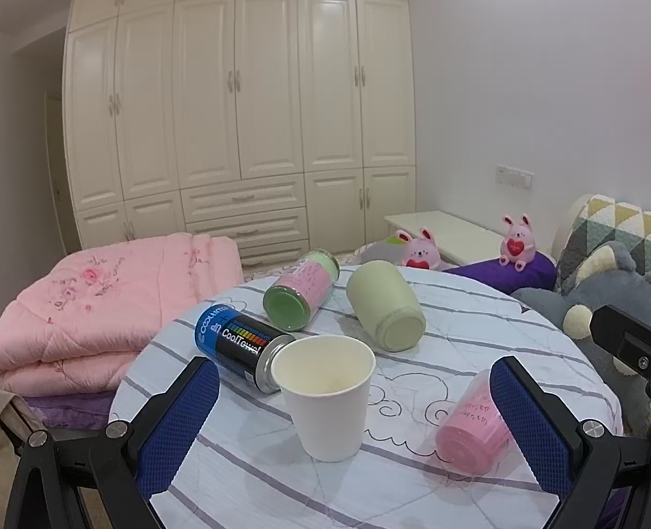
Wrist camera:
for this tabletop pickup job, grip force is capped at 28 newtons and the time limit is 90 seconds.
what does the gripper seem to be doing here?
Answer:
reaching to pick up a cup
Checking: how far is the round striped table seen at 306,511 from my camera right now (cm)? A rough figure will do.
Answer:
19 cm
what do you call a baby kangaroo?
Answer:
a joey
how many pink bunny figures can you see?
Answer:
two
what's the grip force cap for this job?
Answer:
28 newtons
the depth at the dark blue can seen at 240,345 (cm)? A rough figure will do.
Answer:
31 cm
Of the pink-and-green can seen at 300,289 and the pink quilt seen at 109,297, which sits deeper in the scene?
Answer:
the pink quilt
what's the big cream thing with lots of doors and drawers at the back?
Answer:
a wardrobe
